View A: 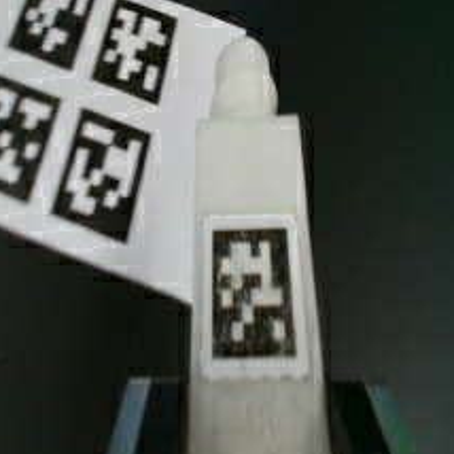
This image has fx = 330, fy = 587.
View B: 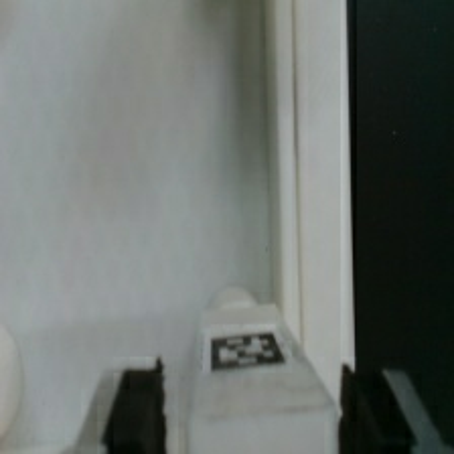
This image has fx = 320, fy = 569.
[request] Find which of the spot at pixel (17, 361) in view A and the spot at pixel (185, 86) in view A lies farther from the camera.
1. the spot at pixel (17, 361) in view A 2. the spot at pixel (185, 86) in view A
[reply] 2
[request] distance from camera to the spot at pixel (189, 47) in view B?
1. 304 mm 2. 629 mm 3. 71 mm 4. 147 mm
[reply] 4
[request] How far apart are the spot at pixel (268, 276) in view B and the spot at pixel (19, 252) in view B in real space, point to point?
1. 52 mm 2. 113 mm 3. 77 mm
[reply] 2
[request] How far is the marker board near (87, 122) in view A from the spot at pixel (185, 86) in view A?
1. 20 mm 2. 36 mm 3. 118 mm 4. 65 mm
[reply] 4
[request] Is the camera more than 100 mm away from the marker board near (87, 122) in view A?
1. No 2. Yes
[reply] 2
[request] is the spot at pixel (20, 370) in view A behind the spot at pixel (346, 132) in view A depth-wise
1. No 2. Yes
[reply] 1
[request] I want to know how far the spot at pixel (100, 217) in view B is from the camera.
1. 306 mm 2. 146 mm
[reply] 2
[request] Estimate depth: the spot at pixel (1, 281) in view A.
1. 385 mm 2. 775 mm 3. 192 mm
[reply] 3
